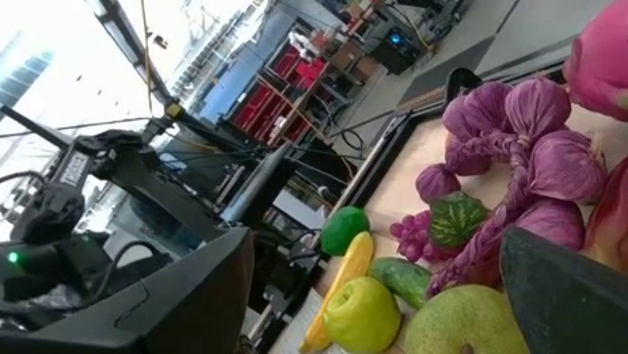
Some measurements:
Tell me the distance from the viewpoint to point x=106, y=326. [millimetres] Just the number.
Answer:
63
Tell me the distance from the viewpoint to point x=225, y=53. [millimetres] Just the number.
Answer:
4266
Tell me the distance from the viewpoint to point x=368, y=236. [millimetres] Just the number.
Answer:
610
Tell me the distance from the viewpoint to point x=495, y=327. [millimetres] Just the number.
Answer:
264
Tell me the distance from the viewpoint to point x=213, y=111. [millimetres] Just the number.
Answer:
4324
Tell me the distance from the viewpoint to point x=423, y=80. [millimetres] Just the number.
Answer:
3230
